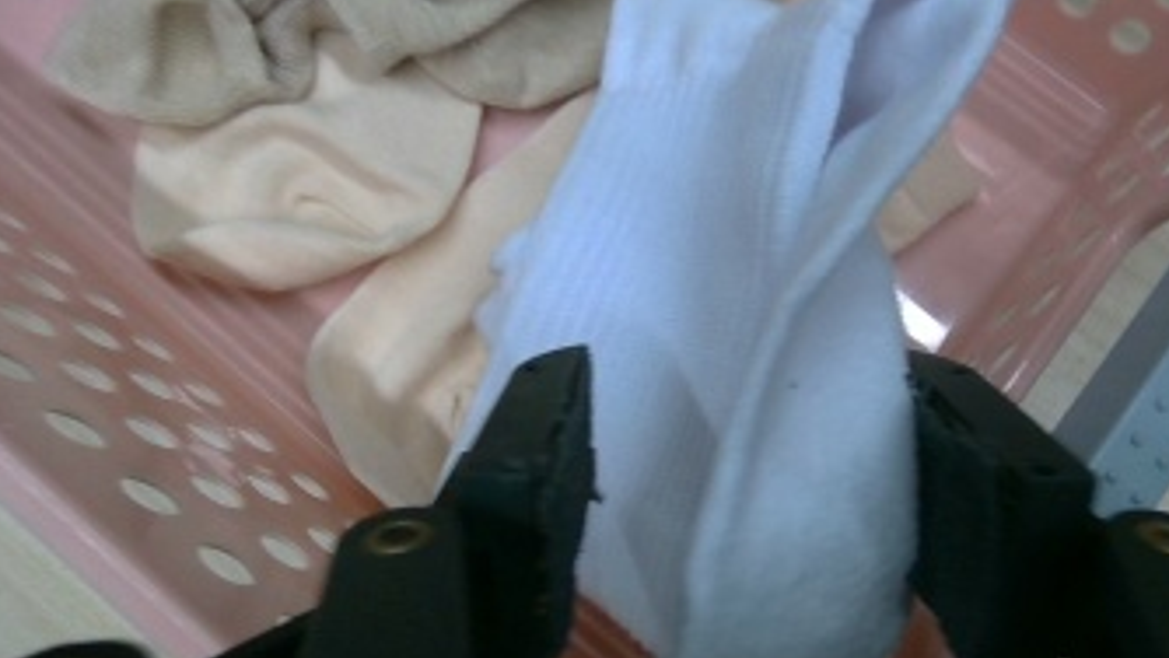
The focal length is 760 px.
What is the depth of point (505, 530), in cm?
7.2
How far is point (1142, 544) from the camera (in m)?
0.06
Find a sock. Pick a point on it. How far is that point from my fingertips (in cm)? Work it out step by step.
Where the fingertips would meet: at (730, 404), depth ≈ 11.2 cm
Sock: at (288, 194), depth ≈ 17.9 cm
Ahead = object depth − fingertip depth = 17.9 − 11.2 = 6.7 cm
Right of the fingertips ≈ -9.9 cm
Down from the fingertips ≈ -4.6 cm
Total distance = √(ahead² + right² + down²) = √(6.7² + (-9.9)² + (-4.6)²) = 12.8 cm
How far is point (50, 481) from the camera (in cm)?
9.4
